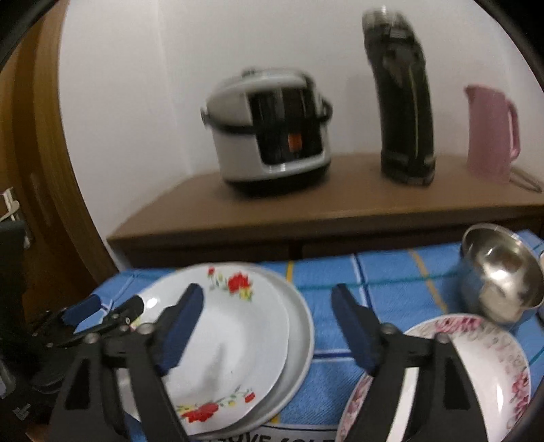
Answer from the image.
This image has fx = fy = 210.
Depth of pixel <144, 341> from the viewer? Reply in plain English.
By my estimate, pixel <144, 341> is 6.3 cm from the camera.
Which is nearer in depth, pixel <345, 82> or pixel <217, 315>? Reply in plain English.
Of pixel <345, 82> and pixel <217, 315>, nearest the camera position is pixel <217, 315>.
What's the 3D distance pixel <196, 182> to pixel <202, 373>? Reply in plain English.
Pixel <196, 182> and pixel <202, 373> are 51.8 cm apart.
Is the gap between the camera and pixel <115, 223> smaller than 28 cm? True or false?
False
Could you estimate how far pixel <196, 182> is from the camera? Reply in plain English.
In camera coordinates, pixel <196, 182> has a depth of 56.4 cm.
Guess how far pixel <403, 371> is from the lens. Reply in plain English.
In this image, the depth of pixel <403, 371> is roughly 4.6 cm.
